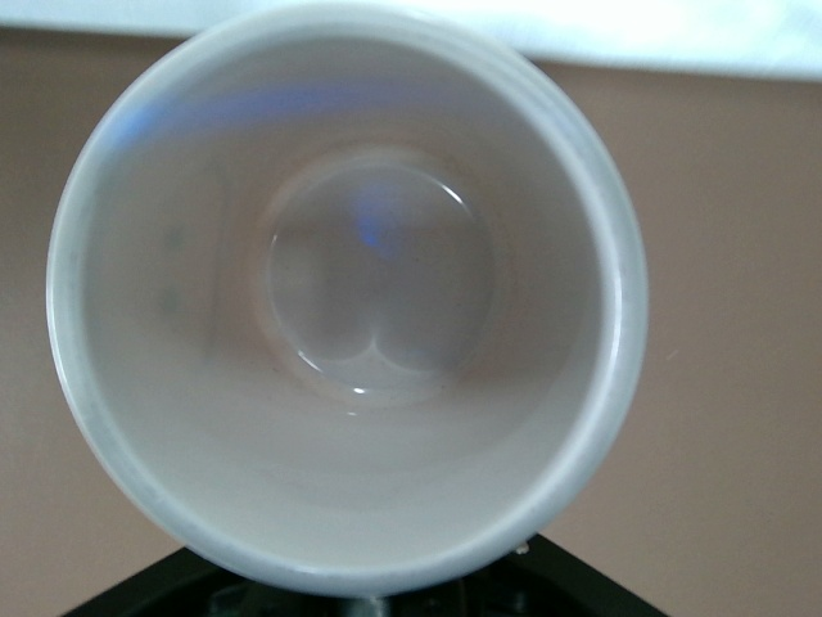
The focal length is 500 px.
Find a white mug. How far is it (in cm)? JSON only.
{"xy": [349, 286], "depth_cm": 16.0}
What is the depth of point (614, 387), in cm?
8.5
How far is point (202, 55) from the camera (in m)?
0.072
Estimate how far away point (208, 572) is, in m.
0.102
